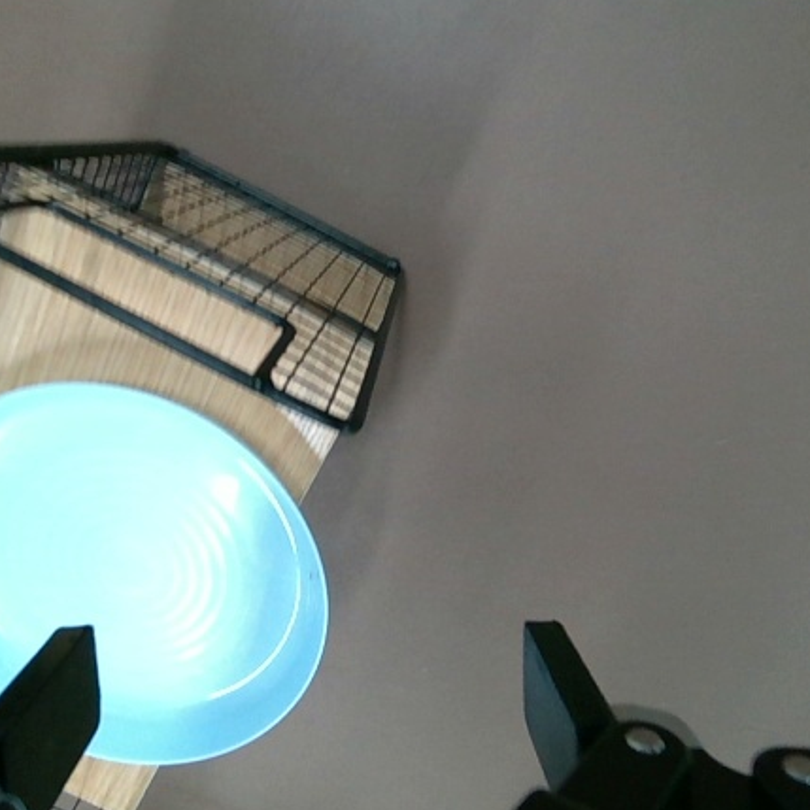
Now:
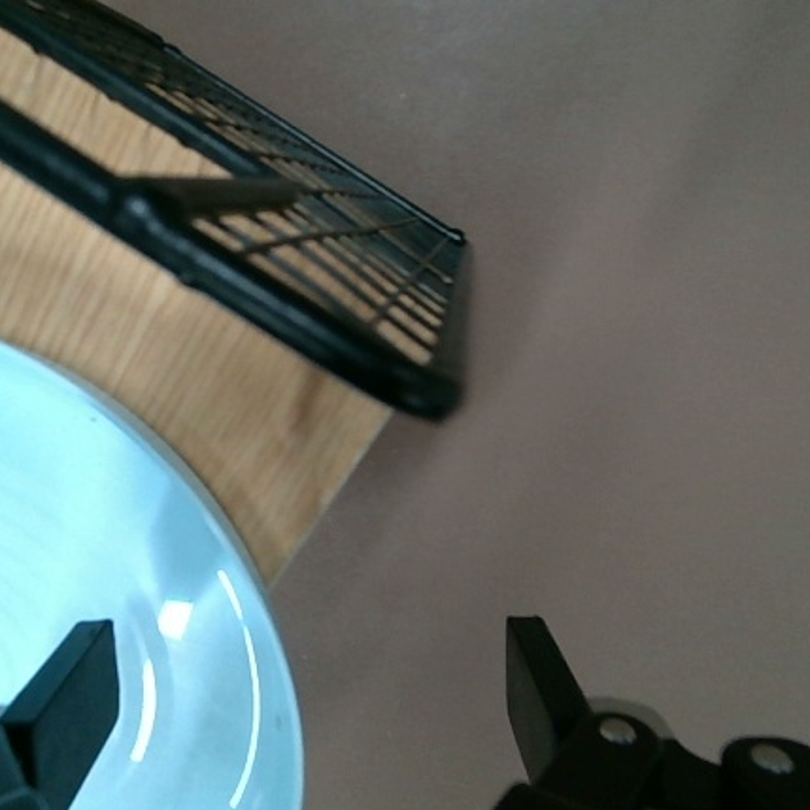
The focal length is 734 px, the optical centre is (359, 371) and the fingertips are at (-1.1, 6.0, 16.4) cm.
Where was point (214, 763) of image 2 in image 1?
[277, 604]
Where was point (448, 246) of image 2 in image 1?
[385, 279]
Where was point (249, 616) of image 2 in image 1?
[290, 520]
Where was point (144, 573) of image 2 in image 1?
[230, 504]
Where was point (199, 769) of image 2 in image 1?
[269, 608]
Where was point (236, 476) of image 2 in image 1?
[274, 449]
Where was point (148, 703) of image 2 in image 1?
[238, 576]
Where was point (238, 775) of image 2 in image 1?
[292, 608]
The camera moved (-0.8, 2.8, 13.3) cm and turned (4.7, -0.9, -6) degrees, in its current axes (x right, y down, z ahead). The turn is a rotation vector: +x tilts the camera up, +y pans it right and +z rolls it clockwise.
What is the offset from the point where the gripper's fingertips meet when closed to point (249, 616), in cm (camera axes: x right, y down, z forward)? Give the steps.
Match in image 1: (290, 520)
Lens distortion: too large to triangulate
Depth by eye ~ 15.4 cm
Right of the camera = (x - centre x) * depth / focal length = (249 - 359) * 15.4 / 734 = -2.3 cm
Down from the camera = (y - centre y) * depth / focal length = (616 - 371) * 15.4 / 734 = 5.1 cm
From the fingertips = (right, down, depth) - fingertips = (-2.3, 5.1, 15.4) - (-1.1, 6.0, 16.4) = (-1.2, -0.9, -1.0) cm
If I closed now, would that point be between the fingertips? yes
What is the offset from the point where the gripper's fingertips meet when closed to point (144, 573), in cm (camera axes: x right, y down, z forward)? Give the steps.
Match in image 1: (230, 504)
Lens distortion: small
Corrected for the turn = (230, 504) rotated by (-4.7, 0.9, 6) degrees = (223, 553)
Shift in x = 223 - 144 = 79 px
Pixels from centre = 223 - 359 = -136 px
Depth = (focal length * move right - pixels from centre * move ahead) / shift = (734 * (-0.8) - (-136) * 13.3) / 79 = (-587.2 - (-1808.8)) / 79 = 1221.6 / 79 = 15.5 cm
Right of the camera = (x - centre x) * depth / focal length = (144 - 359) * 15.5 / 734 = -4.5 cm
Down from the camera = (y - centre y) * depth / focal length = (573 - 371) * 15.5 / 734 = 4.3 cm
From the fingertips = (right, down, depth) - fingertips = (-4.5, 4.3, 15.5) - (-1.1, 6.0, 16.4) = (-3.4, -1.7, -0.9) cm
If I closed now, would that point be between the fingertips? no
